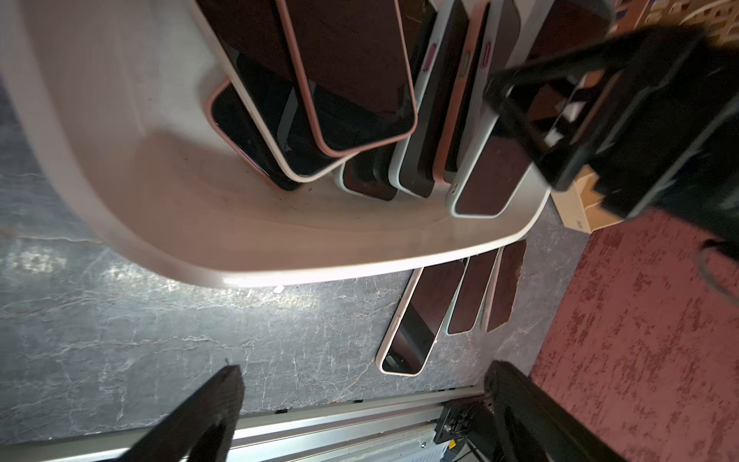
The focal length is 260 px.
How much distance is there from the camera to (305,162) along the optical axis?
0.158 m

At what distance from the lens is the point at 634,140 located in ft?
0.369

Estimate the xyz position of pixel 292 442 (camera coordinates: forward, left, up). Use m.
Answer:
(0.264, 0.076, -0.204)

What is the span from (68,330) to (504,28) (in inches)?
15.08

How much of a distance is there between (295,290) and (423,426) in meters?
0.340

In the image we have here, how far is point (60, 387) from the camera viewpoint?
0.152 meters

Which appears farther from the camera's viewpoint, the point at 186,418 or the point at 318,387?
the point at 318,387

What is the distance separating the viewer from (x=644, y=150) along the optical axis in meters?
0.110

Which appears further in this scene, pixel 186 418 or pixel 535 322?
pixel 535 322

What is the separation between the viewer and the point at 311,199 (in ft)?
0.644

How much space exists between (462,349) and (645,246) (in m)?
0.537

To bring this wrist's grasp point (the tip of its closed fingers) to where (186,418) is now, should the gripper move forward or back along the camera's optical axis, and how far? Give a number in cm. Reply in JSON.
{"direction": "back", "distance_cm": 2.6}

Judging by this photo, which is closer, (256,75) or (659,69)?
(659,69)

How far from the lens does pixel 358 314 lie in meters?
0.270

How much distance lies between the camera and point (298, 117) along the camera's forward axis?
15.1 cm

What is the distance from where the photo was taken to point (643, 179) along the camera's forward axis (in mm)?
112

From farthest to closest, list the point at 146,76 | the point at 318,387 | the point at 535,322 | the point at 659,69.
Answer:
the point at 535,322
the point at 318,387
the point at 146,76
the point at 659,69

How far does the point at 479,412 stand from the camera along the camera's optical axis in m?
0.456

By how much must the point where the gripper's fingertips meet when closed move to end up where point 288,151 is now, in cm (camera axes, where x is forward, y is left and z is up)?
(5.8, 4.7, 9.3)

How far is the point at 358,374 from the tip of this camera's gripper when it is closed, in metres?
0.226

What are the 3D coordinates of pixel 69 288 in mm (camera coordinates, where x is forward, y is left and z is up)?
(144, 166, -31)

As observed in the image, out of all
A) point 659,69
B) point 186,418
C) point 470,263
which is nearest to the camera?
point 186,418

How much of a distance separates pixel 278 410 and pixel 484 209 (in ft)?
0.844

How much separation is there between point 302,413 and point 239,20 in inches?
12.02

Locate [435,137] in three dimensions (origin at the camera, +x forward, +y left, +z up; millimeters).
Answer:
(234, -62, 77)

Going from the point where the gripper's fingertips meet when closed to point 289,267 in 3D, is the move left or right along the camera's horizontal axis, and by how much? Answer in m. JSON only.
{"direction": "left", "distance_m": 0.038}

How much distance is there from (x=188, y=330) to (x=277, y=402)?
11.3 cm
